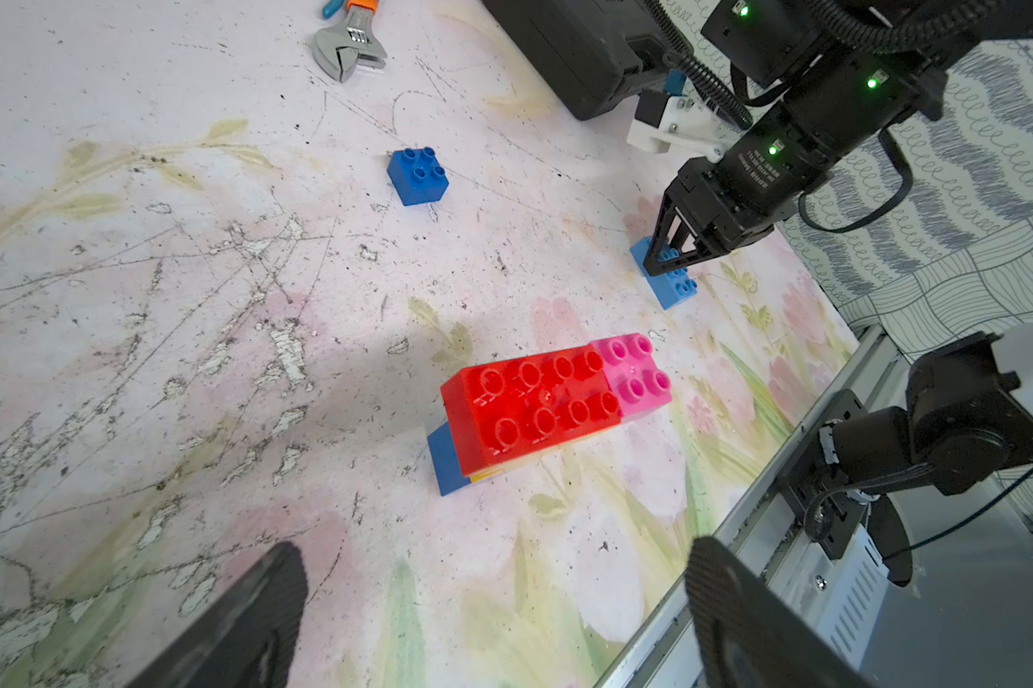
**Question:** Relative to the blue square lego brick at [417, 175], is the pink brick at [638, 383] on the left or the right in the image?
**Answer:** right

**Question:** From the camera's viewpoint, does the blue square lego brick at [417, 175] sit closer or farther than the red toy block at [530, 402]?
**Answer:** farther

**Question:** For reaching the pink brick at [638, 383], does the blue square lego brick at [417, 175] go up or down in the picture?
**Answer:** down

**Question:** depth check: moving the blue square lego brick at [417, 175] to the pink brick at [638, 383], does it go closer to the camera or farther from it?
**Answer:** closer

**Question:** Which way does the red toy block at [530, 402] have to go in the picture to reach the blue square lego brick at [417, 175]? Up or down?
**Answer:** up

**Question:** Would the gripper, opening to 9 cm, be too small for the blue square lego brick at [417, 175]?
**Answer:** no

